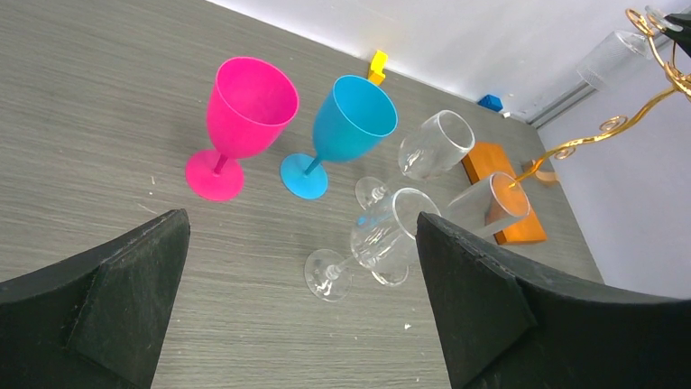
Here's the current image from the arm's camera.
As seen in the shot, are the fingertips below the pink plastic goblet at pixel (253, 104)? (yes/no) Yes.
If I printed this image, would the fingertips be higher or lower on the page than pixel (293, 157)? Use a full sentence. The fingertips are lower in the image.
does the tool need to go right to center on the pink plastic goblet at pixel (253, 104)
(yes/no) No.
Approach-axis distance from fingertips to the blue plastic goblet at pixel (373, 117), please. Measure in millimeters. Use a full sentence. The axial distance from the jaws to the blue plastic goblet at pixel (373, 117) is 274 mm.
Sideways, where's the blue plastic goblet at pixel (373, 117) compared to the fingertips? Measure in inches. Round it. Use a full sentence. The left-right offset of the blue plastic goblet at pixel (373, 117) with respect to the end effector is 3 in right.
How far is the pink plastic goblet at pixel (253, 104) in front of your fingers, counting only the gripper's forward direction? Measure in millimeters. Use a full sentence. Measured along the approach axis, the fingertips are short of the pink plastic goblet at pixel (253, 104) by 255 mm.
